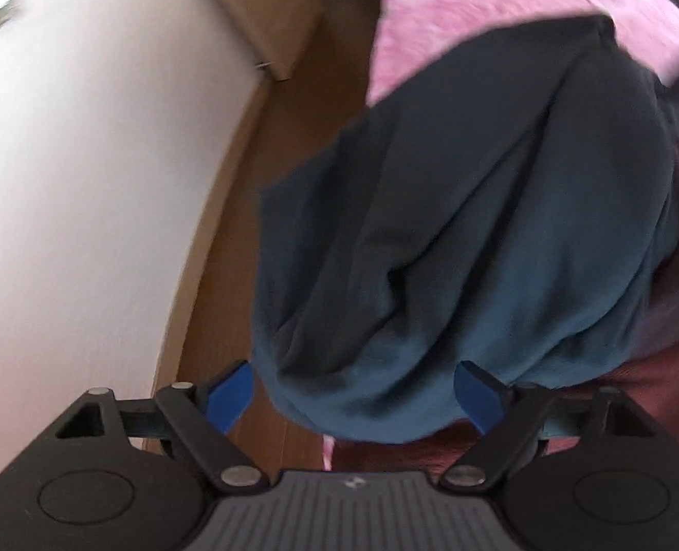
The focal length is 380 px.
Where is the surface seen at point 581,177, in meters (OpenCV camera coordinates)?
(0.112, -0.046, 0.149)

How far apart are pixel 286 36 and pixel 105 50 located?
942 millimetres

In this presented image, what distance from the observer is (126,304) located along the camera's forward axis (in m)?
0.951

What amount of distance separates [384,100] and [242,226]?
3.589 ft

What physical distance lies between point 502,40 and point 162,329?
111.3 cm

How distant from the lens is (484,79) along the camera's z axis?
0.585 feet

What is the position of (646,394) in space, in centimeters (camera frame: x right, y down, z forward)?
(15.9, 6.2, 14.6)

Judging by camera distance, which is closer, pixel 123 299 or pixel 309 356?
pixel 309 356

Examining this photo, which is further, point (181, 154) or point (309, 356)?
point (181, 154)

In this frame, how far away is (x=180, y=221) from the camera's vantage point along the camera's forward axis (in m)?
1.152

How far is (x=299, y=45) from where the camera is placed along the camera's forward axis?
1641 millimetres

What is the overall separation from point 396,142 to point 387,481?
0.534ft

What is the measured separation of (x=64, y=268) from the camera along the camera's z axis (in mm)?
778

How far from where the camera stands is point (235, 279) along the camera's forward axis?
44.97 inches

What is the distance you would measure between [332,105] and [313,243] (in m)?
1.328

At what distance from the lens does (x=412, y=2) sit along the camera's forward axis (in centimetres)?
47.9

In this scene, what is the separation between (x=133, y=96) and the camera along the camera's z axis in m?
0.961

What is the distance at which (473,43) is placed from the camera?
0.193 m

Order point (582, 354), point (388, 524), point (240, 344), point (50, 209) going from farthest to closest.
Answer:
point (240, 344), point (50, 209), point (582, 354), point (388, 524)

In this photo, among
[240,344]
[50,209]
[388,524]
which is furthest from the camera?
[240,344]

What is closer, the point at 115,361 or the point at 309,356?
the point at 309,356

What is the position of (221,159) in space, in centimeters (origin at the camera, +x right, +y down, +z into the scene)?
(-43.7, -42.4, 132.6)

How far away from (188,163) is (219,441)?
1.280 meters
